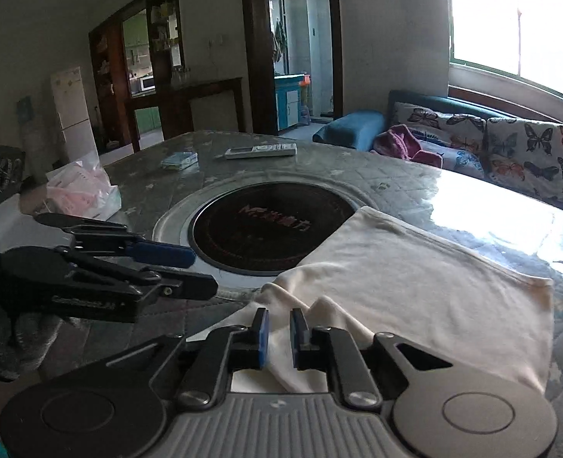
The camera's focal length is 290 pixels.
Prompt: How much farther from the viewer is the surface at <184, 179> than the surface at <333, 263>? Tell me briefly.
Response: Close to 23.9 centimeters.

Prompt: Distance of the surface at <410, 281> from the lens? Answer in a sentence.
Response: It's roughly 26.3 centimeters from the lens.

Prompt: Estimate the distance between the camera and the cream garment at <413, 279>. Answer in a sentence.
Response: The cream garment at <413, 279> sits about 26.6 centimeters away.

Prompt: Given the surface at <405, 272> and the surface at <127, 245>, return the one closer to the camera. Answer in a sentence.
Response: I'd say the surface at <127, 245>.

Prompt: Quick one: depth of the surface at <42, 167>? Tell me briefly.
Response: Roughly 304.9 centimeters.

